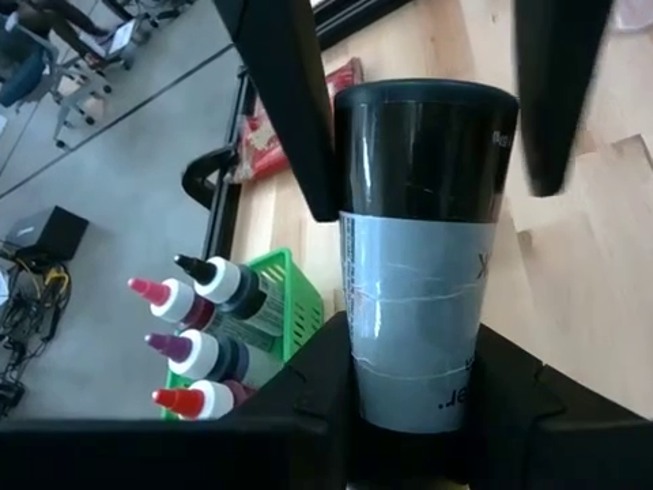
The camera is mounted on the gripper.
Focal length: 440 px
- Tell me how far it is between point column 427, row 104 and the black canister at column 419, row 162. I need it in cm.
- They're about 0.9 centimetres apart.
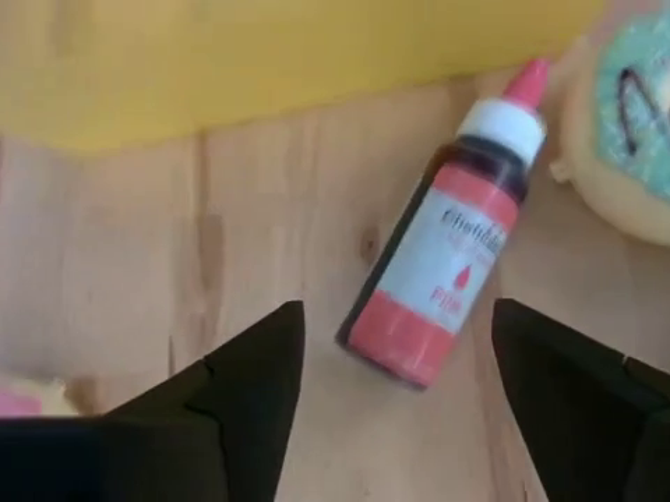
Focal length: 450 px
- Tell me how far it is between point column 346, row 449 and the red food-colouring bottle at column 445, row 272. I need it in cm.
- They're about 7.9 centimetres apart.
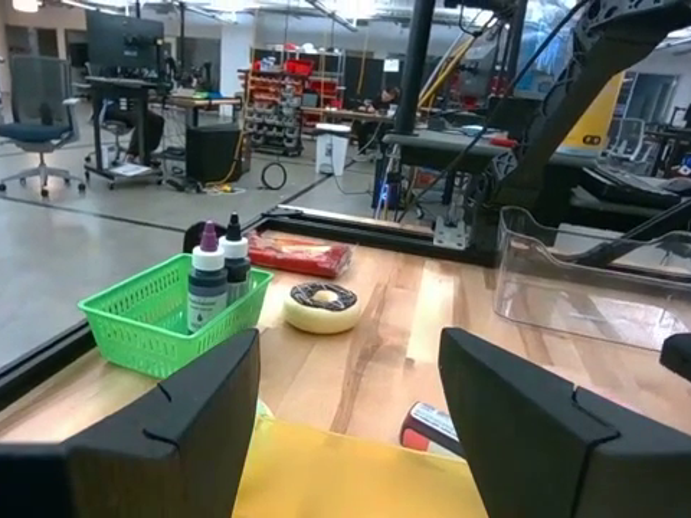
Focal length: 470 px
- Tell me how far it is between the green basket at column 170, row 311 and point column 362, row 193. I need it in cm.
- They're about 439.9 centimetres apart.
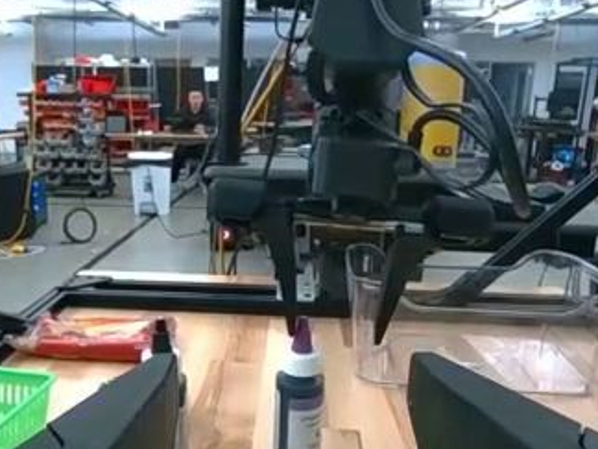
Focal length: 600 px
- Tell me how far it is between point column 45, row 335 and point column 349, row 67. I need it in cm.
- They're about 45.4 centimetres apart.
